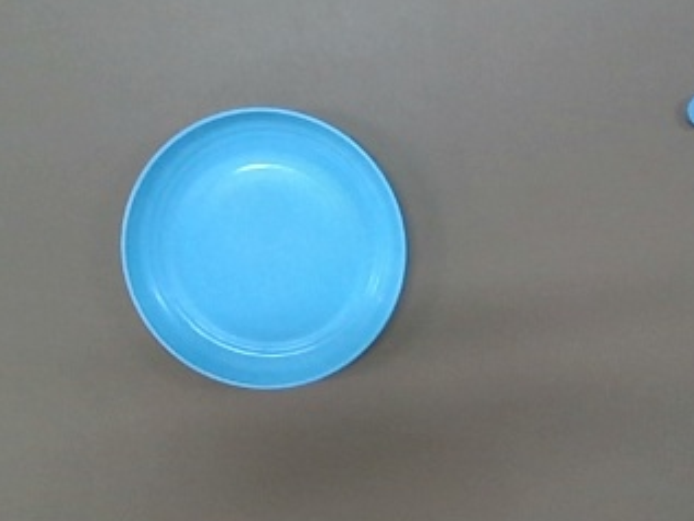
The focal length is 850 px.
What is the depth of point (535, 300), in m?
0.618
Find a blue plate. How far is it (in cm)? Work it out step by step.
Pixel: (261, 246)
Edge pixels: (163, 147), (364, 348)
Size in the image = sqrt((364 - 163)^2 + (348 - 147)^2) = 284 px
True size: about 19.7 cm
Distance from the camera = focal length * true size / size in the image = 850 * 19.7 / 284 = 59.0 cm
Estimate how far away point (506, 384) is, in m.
0.628
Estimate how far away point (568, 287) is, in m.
0.617
